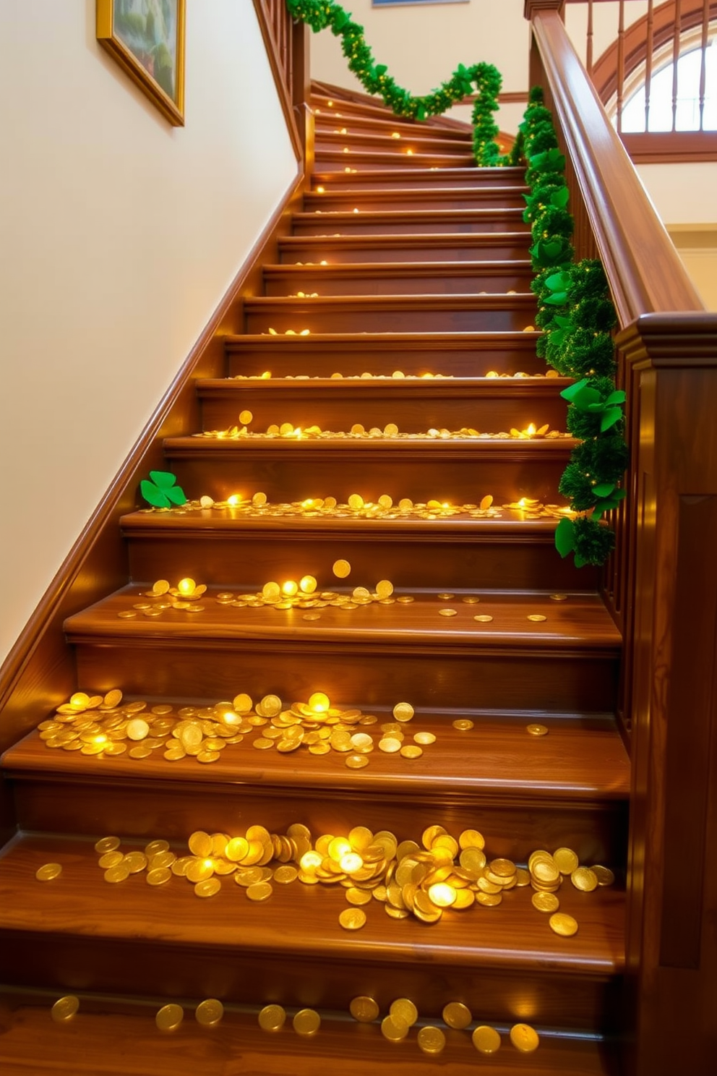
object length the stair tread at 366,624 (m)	1.2
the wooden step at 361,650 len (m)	1.2
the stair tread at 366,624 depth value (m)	1.8
